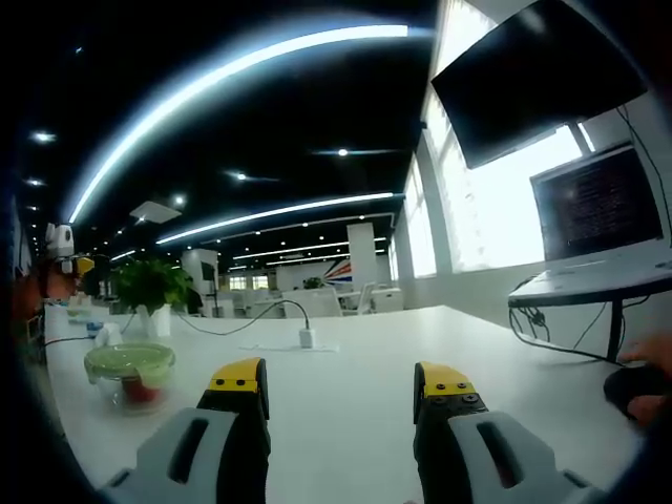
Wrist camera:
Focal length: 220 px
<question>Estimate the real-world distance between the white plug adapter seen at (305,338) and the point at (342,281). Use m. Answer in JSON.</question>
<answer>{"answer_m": 4.63}</answer>
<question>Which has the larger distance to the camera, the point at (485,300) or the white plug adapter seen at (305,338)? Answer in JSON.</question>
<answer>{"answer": "point at (485,300)"}</answer>
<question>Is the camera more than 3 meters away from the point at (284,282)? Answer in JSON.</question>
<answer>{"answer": true}</answer>
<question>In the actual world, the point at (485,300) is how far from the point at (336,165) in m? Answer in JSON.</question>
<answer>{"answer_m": 2.89}</answer>
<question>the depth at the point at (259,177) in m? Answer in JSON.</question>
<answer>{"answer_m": 3.27}</answer>
